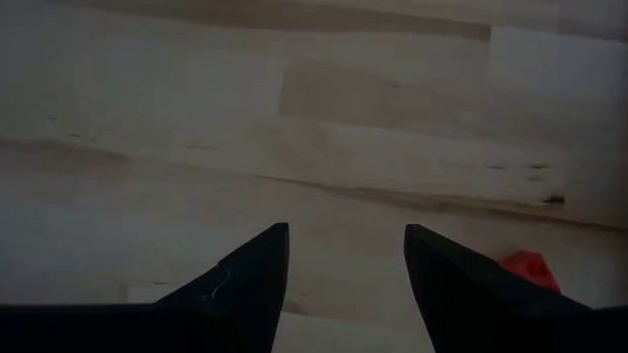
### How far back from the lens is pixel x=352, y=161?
~24.0 cm.

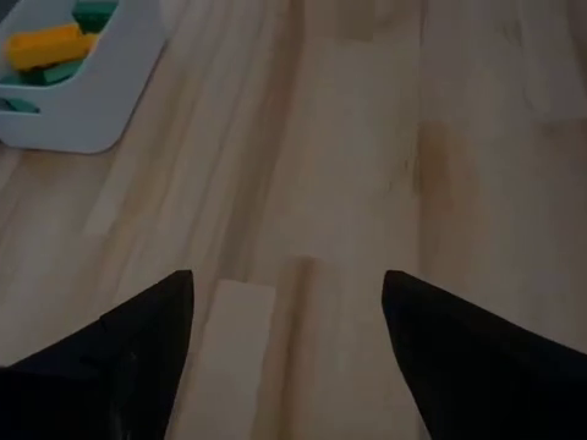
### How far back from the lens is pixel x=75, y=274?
~28.2 cm.

